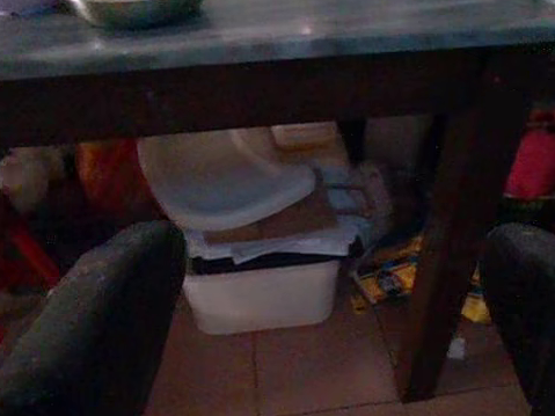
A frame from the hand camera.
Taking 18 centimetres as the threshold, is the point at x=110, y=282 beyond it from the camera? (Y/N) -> N
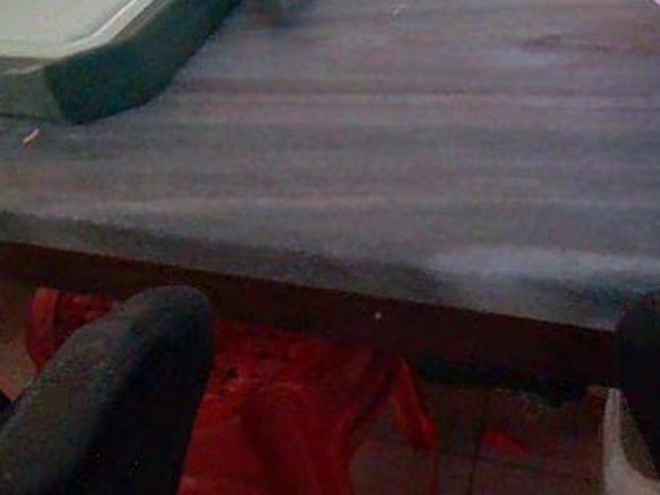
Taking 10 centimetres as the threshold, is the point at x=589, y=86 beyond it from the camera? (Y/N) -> Y
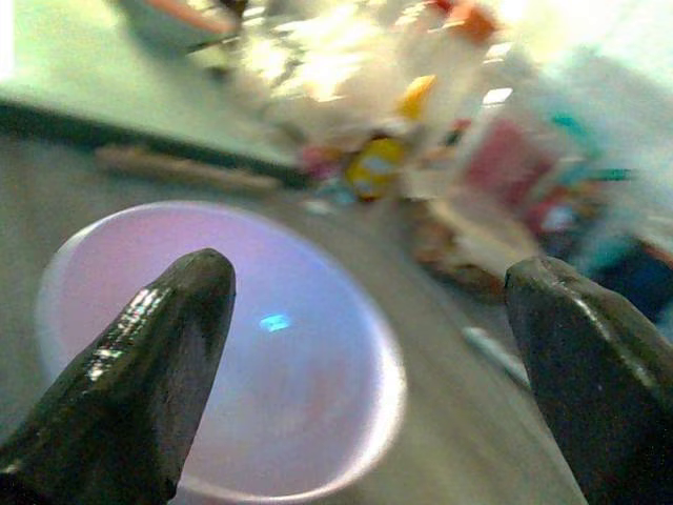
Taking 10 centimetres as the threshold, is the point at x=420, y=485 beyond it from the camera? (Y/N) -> Y
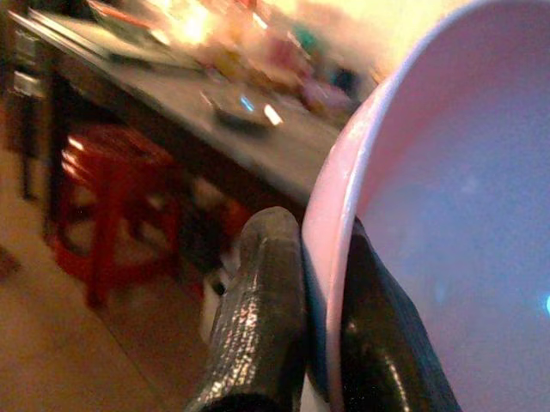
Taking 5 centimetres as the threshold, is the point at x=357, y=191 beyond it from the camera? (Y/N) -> Y
